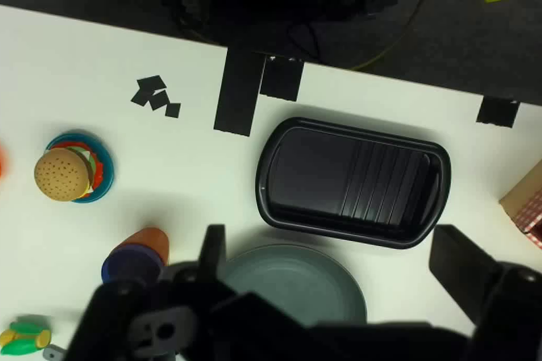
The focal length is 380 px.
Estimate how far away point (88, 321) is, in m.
0.095
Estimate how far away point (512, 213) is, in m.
0.507
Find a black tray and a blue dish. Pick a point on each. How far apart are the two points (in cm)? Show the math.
Black tray: pixel (353, 182), depth ≈ 53.2 cm
Blue dish: pixel (71, 137), depth ≈ 51.0 cm
Gap in the image plane ≈ 38.7 cm
Depth gap = 53.2 − 51.0 = 2.2 cm
Distance = √(gap in the image plane² + depth gap²) = √(38.7² + 2.2²) = 38.8 cm
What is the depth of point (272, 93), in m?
0.500
